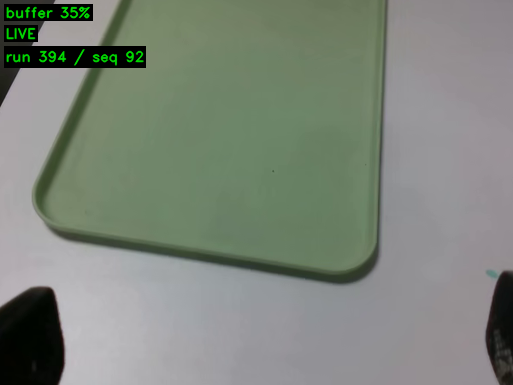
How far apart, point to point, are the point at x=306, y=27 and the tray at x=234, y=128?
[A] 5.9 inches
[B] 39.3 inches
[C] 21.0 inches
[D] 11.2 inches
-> A
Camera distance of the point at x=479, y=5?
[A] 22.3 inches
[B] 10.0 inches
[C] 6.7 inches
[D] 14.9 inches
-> A
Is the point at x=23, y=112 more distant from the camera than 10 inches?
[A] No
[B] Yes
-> B
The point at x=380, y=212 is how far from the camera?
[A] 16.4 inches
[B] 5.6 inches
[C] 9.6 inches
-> A
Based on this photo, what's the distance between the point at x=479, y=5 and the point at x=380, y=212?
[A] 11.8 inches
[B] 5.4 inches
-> A
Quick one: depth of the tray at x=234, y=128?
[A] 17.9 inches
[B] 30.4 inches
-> A
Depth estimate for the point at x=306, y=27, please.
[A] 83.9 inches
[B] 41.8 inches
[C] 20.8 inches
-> C
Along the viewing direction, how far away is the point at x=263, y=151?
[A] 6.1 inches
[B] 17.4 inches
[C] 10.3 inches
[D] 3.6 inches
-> B
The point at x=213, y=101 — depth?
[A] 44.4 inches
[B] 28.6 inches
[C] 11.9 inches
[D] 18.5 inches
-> D
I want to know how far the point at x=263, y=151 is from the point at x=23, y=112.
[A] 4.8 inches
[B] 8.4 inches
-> B
